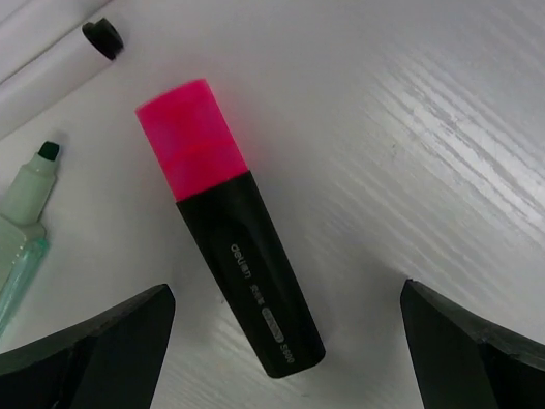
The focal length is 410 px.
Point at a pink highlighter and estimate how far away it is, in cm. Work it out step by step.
Pixel: (221, 207)
Edges: (167, 92), (302, 369)
Size in pixels = √((302 - 167)² + (369 - 92)²) = 308 px
Real size ≈ 10.5 cm
Distance = focal length · real size / size in pixels = 410 · 10.5 / 308 = 14.0 cm
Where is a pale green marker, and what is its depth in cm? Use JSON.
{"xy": [7, 243], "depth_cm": 14.5}
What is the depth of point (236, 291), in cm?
14.1
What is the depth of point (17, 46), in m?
0.130
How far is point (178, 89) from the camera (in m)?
0.126
